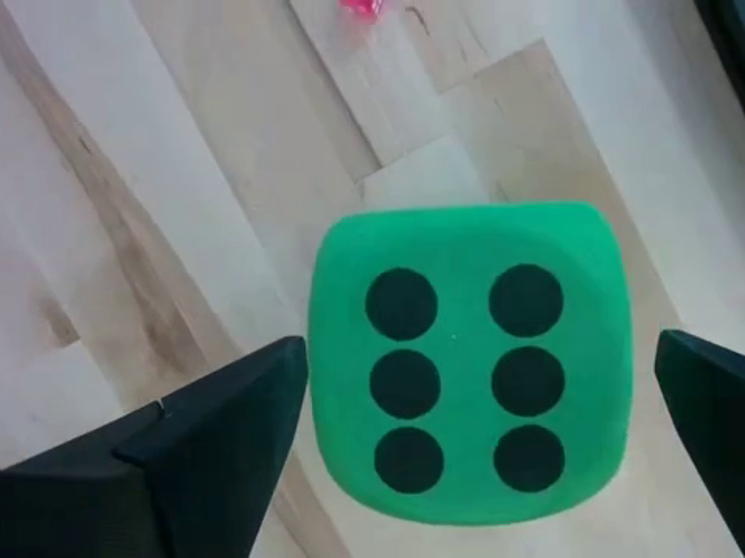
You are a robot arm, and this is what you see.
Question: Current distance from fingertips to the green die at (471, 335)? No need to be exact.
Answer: My estimate: 1 centimetre.

